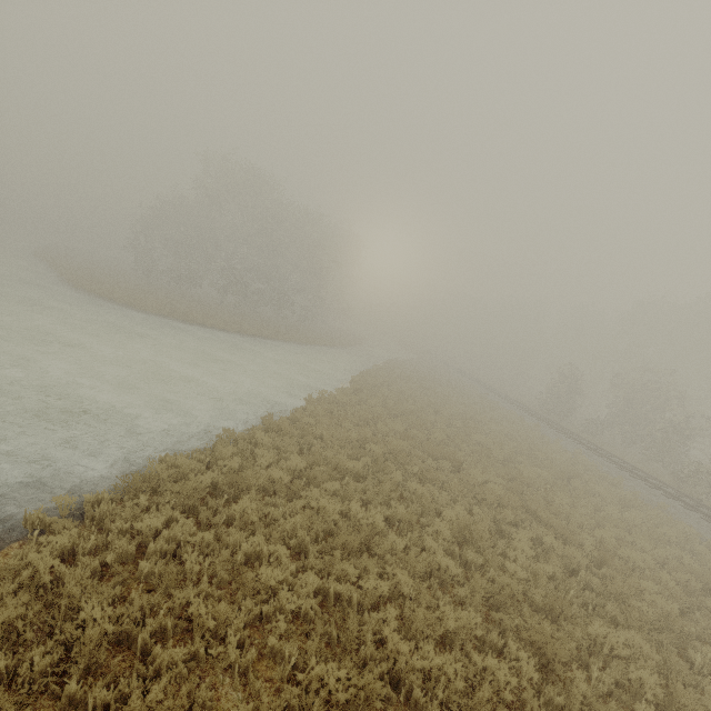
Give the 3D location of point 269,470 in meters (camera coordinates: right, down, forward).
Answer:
(-2.16, 2.88, 8.91)

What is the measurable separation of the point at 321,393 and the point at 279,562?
469 inches

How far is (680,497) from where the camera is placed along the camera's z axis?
733 inches

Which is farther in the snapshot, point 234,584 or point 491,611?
point 491,611

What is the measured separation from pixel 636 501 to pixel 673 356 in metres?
33.6

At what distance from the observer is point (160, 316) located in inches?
1067

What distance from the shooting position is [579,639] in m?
6.77

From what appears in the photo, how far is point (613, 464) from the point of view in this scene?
21359 mm

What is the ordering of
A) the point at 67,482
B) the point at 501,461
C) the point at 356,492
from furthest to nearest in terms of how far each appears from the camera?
1. the point at 501,461
2. the point at 356,492
3. the point at 67,482

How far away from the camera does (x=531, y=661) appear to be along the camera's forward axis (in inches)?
215

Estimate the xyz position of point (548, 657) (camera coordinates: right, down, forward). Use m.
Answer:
(3.16, 4.95, 5.83)

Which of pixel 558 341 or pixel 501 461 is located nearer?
pixel 501 461

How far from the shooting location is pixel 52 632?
14.7 ft

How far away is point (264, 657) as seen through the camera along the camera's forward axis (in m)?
4.97

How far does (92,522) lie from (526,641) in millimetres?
7720

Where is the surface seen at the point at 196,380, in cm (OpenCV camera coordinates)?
(-732, 115, 1633)

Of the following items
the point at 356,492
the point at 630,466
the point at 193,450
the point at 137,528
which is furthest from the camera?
the point at 630,466

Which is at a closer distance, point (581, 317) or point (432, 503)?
point (432, 503)

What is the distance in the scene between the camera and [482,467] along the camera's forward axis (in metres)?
14.6

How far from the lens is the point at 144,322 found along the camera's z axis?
23734mm

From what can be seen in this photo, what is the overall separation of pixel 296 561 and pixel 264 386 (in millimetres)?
12602
